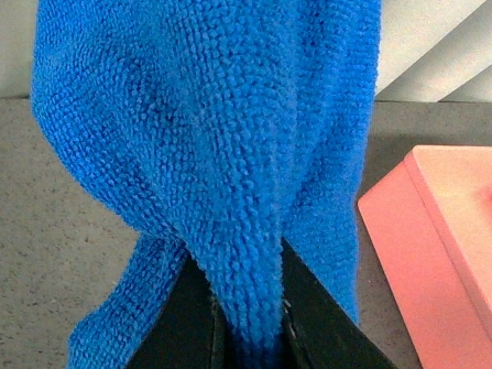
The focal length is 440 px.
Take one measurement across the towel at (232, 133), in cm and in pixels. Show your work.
Real size ~ 8.9 cm
Edge pixels: (44, 133), (368, 133)
Size in pixels = 368 - 44 = 324 px
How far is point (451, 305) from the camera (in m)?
0.367
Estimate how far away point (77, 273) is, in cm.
35.4
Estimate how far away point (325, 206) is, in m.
0.117
